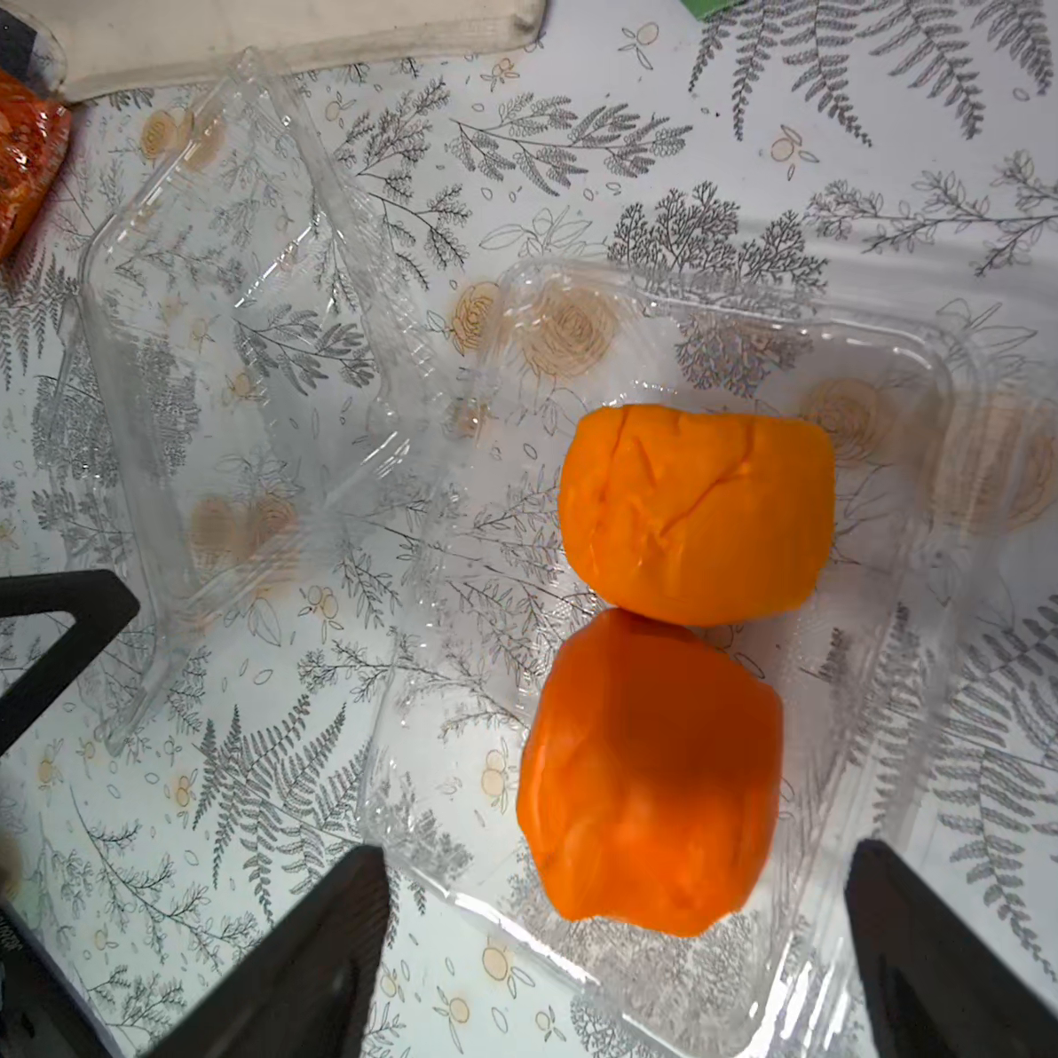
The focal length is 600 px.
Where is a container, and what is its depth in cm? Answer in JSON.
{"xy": [593, 335], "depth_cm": 22.2}
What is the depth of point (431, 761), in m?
0.24
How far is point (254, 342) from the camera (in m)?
0.29
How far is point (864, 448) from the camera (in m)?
0.18
